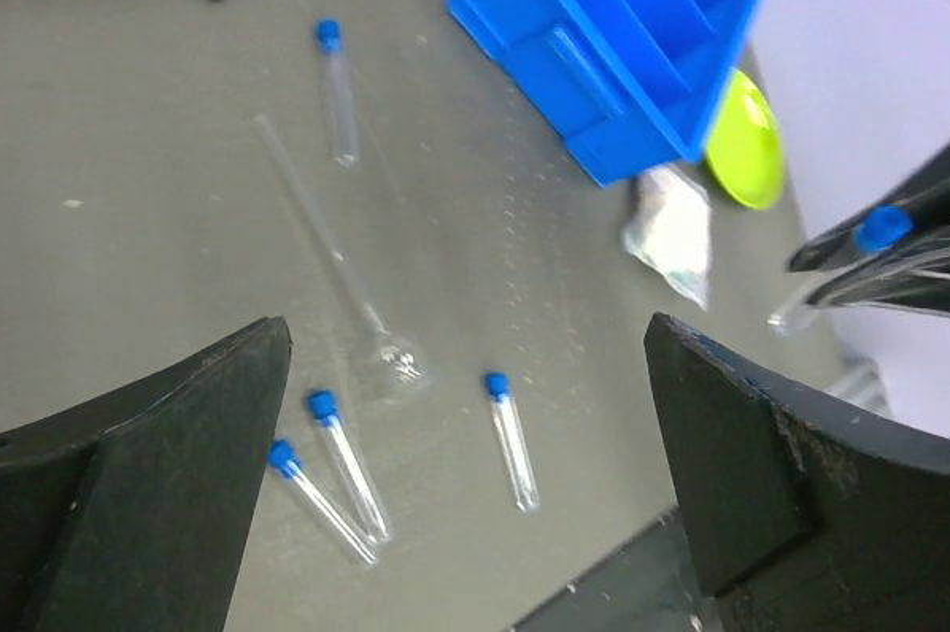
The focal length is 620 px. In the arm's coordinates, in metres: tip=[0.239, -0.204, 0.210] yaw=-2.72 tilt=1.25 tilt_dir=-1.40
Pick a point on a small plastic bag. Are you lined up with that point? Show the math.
Small plastic bag: pixel (666, 235)
Where the gripper would land if it went straight down: (227, 386)
Offset right in the picture ≈ 0.324 m
Offset up in the picture ≈ 0.135 m
Picture right, in the arm's axes = (cos(yaw), sin(yaw)) = (cos(-2.72), sin(-2.72)) = (-0.912, -0.409)
Picture up, in the arm's axes = (-sin(yaw), cos(yaw)) = (0.409, -0.912)
Move = offset right × picture right + offset up × picture up = 0.324 × (-0.912, -0.409) + 0.135 × (0.409, -0.912) = (-0.240, -0.256) m
Goal = tip + move = (0.239, -0.204) + (-0.240, -0.256) = (-0.001, -0.460) m
Length of the move = √((-0.240)² + (-0.256)²) = 0.351 m
Lined up (within 0.02 m)? 0.351 ≥ 0.02, so no
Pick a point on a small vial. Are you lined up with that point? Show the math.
Small vial: pixel (496, 381)
Where the gripper would land if it went straight down: (227, 386)
Offset right in the picture ≈ 0.162 m
Offset up in the picture ≈ 0.012 m
Picture right, in the arm's axes = (cos(yaw), sin(yaw)) = (cos(-2.72), sin(-2.72)) = (-0.912, -0.409)
Picture up, in the arm's axes = (-sin(yaw), cos(yaw)) = (0.409, -0.912)
Move = offset right × picture right + offset up × picture up = 0.162 × (-0.912, -0.409) + 0.012 × (0.409, -0.912) = (-0.143, -0.077) m
Goal = tip + move = (0.239, -0.204) + (-0.143, -0.077) = (0.096, -0.281) m
Length of the move = √((-0.143)² + (-0.077)²) = 0.162 m
Lined up (within 0.02 m)? 0.162 ≥ 0.02, so no
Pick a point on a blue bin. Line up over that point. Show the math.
Blue bin: pixel (620, 32)
Where the gripper would land if it went straight down: (227, 386)
Offset right in the picture ≈ 0.248 m
Offset up in the picture ≈ 0.278 m
Picture right, in the arm's axes = (cos(yaw), sin(yaw)) = (cos(-2.72), sin(-2.72)) = (-0.912, -0.409)
Picture up, in the arm's axes = (-sin(yaw), cos(yaw)) = (0.409, -0.912)
Move = offset right × picture right + offset up × picture up = 0.248 × (-0.912, -0.409) + 0.278 × (0.409, -0.912) = (-0.112, -0.355) m
Goal = tip + move = (0.239, -0.204) + (-0.112, -0.355) = (0.127, -0.559) m
Length of the move = √((-0.112)² + (-0.355)²) = 0.372 m
Lined up already (within 0.02 m)? 0.372 ≥ 0.02, so no
